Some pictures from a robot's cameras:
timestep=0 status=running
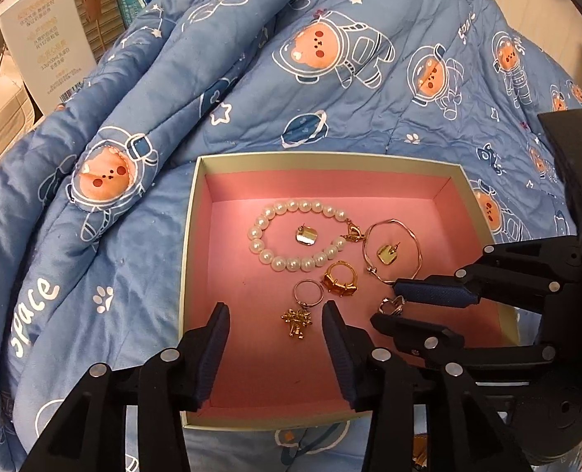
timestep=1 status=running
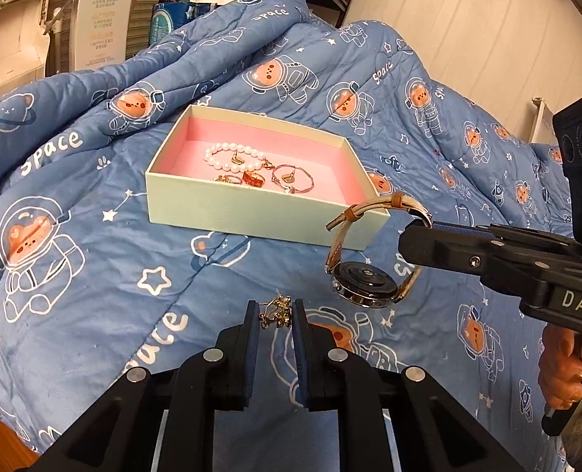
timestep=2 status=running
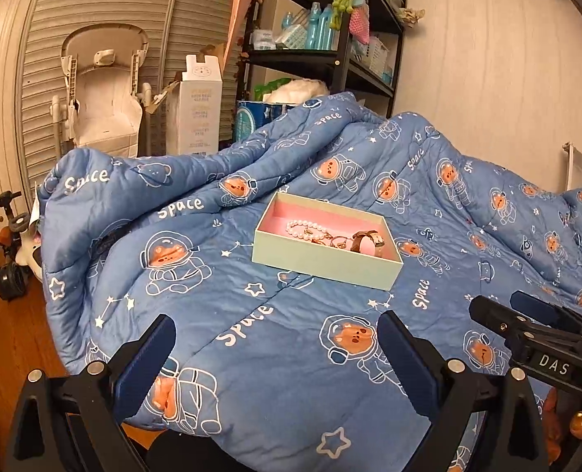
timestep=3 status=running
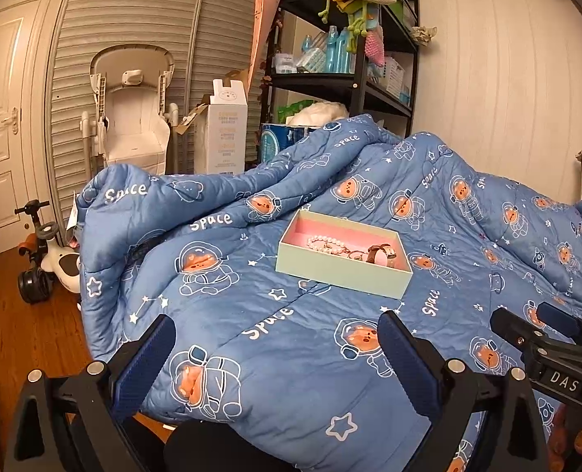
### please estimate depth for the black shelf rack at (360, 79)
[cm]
74.9 cm

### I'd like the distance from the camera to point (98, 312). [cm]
26.3 cm

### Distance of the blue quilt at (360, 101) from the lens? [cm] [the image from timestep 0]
21.8 cm

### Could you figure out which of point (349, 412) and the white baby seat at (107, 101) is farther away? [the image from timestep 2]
the white baby seat at (107, 101)

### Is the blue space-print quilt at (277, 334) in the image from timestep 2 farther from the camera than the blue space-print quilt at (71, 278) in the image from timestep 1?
yes

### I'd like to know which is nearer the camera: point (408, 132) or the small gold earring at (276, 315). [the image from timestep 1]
the small gold earring at (276, 315)

